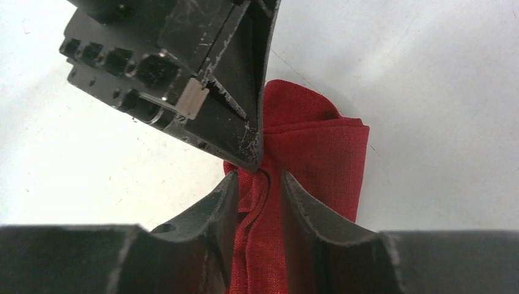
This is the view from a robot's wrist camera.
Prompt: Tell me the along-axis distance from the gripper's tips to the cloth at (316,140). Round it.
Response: It's 3 cm.

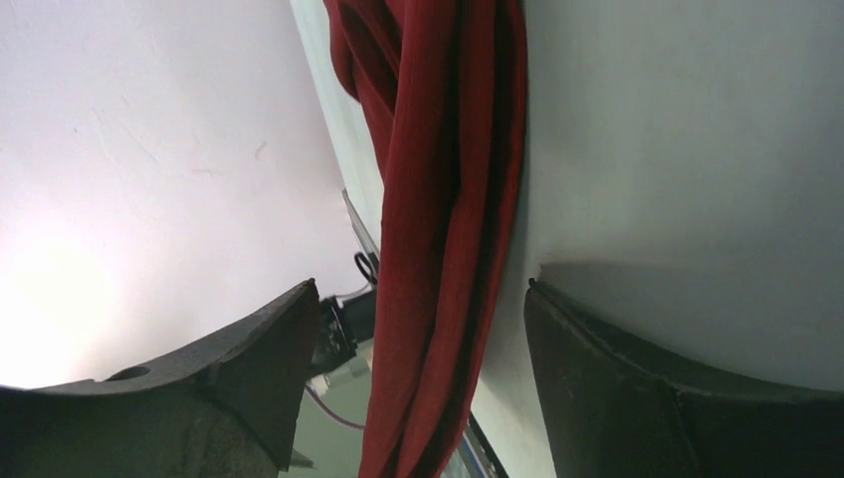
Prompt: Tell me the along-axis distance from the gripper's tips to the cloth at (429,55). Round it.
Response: It's 3 cm.

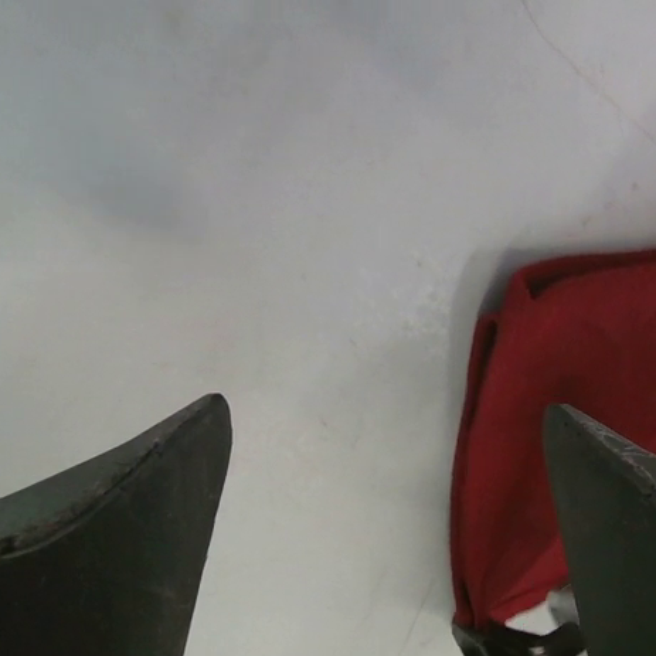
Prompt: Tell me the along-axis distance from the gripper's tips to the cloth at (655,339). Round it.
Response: It's 11 cm.

